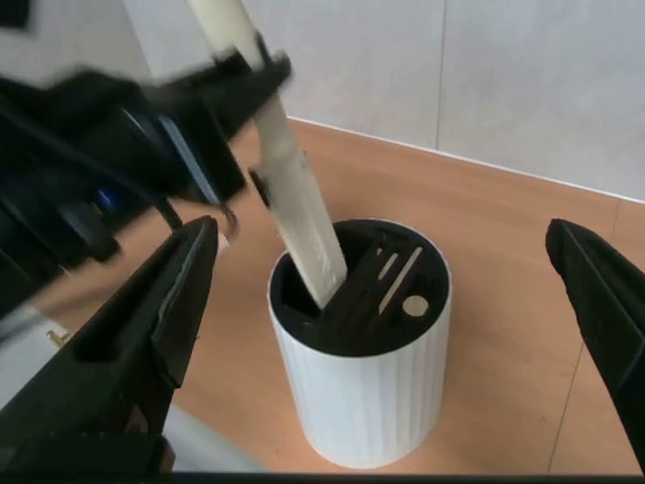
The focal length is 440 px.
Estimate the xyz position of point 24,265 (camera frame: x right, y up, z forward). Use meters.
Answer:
(-0.144, -0.011, 0.222)

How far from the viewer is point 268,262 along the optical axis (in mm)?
683

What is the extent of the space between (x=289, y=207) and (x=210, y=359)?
0.32 meters

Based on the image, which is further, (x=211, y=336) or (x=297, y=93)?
(x=297, y=93)

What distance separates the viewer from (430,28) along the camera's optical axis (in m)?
0.66

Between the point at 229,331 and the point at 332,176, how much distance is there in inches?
14.04

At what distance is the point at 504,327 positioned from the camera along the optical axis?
0.54m

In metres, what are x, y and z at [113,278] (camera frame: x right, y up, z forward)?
(-0.323, -0.057, 0.703)

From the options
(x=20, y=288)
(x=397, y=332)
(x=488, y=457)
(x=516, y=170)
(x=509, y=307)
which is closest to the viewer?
(x=20, y=288)

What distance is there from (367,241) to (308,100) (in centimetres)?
57.6

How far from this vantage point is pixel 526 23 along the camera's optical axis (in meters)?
0.58

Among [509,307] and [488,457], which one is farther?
[509,307]

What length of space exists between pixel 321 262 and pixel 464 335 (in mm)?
272

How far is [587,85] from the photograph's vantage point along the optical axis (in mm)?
580

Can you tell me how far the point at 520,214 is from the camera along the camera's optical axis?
2.263 feet

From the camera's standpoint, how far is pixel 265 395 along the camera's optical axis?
0.52m

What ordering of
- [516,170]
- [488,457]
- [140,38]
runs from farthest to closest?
1. [140,38]
2. [516,170]
3. [488,457]

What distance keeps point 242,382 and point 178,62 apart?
0.82 m

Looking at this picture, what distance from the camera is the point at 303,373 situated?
13.90 inches

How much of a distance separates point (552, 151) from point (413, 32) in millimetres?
289

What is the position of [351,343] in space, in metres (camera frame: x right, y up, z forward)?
(0.022, -0.076, 0.327)

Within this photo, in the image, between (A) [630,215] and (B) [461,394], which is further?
(A) [630,215]

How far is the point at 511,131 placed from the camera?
2.252 ft
